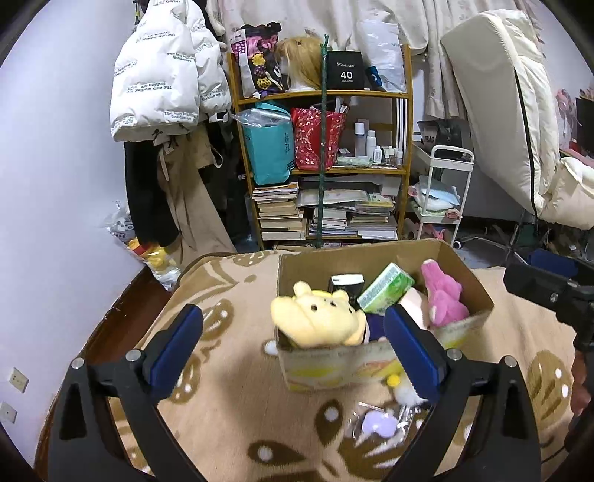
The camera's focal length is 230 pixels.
Question: What is the distance between the camera and pixel (439,233)? Round it.
Answer: 44 inches

Question: Let me know the depth of pixel (196,316). Round it.
Answer: 4 inches

Question: Pixel (326,62) and pixel (230,271): which of them is farther from the lens?
Answer: pixel (326,62)

Question: What's the distance to pixel (227,90) from the camera position? Round it.
Answer: 27 inches

Question: Range to pixel (453,181)? Round it.
Answer: 38 inches

Question: Estimate the camera's range to pixel (225,115). Round it.
Answer: 29 inches

Question: How distant is pixel (453,181) from pixel (225,115)? Round it.
Answer: 44 inches

